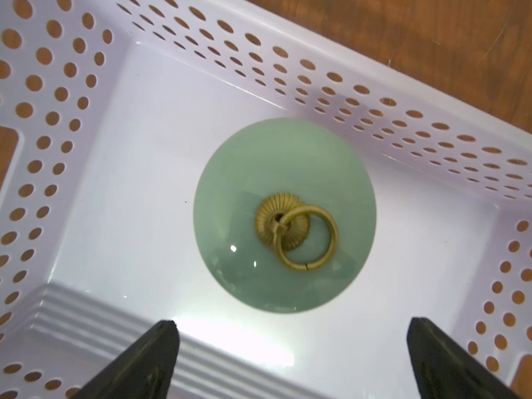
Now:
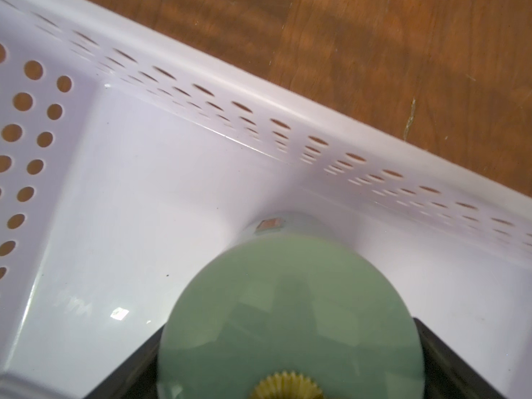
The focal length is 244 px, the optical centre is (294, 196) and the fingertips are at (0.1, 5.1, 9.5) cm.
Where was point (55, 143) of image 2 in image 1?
[97, 86]
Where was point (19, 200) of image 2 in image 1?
[70, 129]
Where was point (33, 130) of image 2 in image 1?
[83, 70]
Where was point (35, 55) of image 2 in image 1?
[90, 9]
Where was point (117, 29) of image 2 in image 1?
out of view
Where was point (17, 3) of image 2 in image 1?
out of view
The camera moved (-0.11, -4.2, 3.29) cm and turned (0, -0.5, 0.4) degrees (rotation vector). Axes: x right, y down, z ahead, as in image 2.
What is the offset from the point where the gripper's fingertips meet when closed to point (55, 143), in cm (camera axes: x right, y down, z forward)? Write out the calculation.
Match in image 1: (97, 86)
Lens distortion: small, but non-square pixels can throw off triangulation
Estimated depth ≈ 13.4 cm
Right of the camera ≈ -13.2 cm
Down from the camera ≈ -2.7 cm
Offset = (right, down, depth) − fingertips = (-13.2, -2.7, 13.4) − (0.1, 5.1, 9.5) = (-13.3, -7.8, 3.9) cm
Between the fingers? no
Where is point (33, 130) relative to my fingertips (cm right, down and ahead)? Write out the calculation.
Match in image 1: (83, 70)
Lens distortion: small, but non-square pixels can throw off triangulation
Estimated depth ≈ 12.1 cm
Right of the camera ≈ -13.0 cm
Down from the camera ≈ -3.1 cm
Offset = (right, down, depth) − fingertips = (-13.0, -3.1, 12.1) − (0.1, 5.1, 9.5) = (-13.1, -8.2, 2.6) cm
Between the fingers? no
